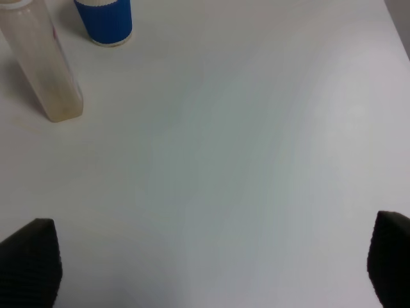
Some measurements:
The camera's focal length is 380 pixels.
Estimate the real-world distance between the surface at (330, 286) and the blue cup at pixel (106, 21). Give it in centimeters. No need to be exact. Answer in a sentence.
The straight-line distance between the surface at (330, 286) and the blue cup at pixel (106, 21) is 37 centimeters.

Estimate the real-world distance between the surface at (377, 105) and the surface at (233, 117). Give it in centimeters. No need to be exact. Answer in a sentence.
The straight-line distance between the surface at (377, 105) and the surface at (233, 117) is 17 centimeters.

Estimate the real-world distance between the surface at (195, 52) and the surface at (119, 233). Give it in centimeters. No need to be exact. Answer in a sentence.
The straight-line distance between the surface at (195, 52) and the surface at (119, 233) is 26 centimeters.

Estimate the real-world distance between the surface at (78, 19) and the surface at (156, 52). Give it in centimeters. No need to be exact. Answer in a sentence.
The straight-line distance between the surface at (78, 19) and the surface at (156, 52) is 13 centimeters.

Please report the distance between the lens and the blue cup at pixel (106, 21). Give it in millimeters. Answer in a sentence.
The estimated depth of the blue cup at pixel (106, 21) from the camera is 460 millimeters.

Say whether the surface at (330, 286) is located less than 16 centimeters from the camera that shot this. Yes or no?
No

